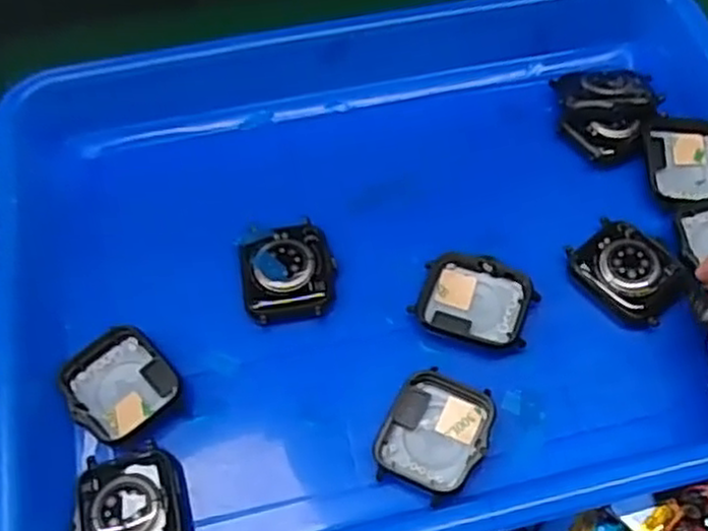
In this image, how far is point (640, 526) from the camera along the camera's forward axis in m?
0.25

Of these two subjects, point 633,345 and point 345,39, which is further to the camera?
point 345,39

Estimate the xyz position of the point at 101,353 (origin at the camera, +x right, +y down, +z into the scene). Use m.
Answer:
(-0.097, 0.035, 0.303)

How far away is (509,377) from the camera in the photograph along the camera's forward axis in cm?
29.1

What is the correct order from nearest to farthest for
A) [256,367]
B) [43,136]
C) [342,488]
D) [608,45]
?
[342,488] < [256,367] < [43,136] < [608,45]

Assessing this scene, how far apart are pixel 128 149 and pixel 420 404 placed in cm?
17.7

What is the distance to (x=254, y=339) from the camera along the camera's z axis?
308 millimetres

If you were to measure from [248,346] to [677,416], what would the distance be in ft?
0.56

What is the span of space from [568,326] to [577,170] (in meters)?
0.08

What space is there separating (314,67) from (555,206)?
5.28 inches

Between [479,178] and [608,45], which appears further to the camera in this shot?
[608,45]

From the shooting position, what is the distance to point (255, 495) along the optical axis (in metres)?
0.27

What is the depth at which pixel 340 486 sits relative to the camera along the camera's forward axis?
0.900 ft

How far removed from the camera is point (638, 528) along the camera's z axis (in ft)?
0.83

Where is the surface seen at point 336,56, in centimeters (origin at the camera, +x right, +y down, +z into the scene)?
(-0.7, -9.8, 37.6)

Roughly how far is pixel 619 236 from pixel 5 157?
25.4 cm

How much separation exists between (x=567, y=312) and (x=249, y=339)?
0.424 ft

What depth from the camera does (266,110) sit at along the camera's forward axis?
1.232 feet

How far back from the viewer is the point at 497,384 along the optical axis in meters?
0.29

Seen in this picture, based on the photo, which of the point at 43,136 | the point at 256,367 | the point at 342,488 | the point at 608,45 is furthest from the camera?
the point at 608,45

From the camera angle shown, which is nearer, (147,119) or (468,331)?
(468,331)

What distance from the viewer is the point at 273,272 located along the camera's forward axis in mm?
311

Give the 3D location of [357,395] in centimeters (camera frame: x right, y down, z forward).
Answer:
(0.1, 5.1, 29.2)
